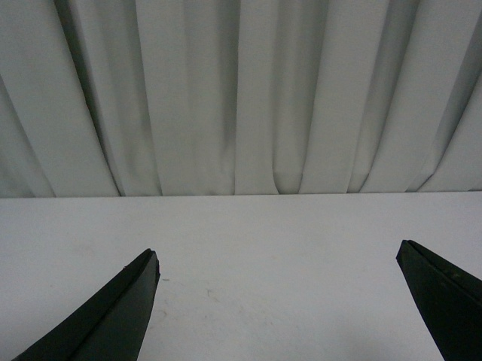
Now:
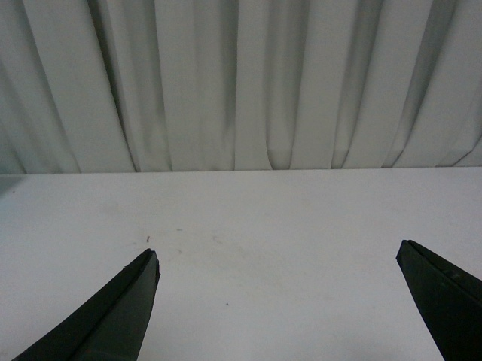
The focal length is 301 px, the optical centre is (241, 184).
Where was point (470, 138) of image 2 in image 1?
out of view
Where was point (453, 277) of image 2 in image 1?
on the gripper
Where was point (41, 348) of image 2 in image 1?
on the gripper
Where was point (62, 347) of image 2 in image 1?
on the gripper
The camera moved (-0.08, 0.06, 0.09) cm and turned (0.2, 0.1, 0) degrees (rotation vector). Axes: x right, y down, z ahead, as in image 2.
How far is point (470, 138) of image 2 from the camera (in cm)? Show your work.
Same point in image 1: out of view, so can't triangulate
Estimated depth ≈ 61.1 cm
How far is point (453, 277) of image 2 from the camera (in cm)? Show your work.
Same point in image 1: it moves with the camera, so can't triangulate
Estimated depth ≈ 7.7 cm
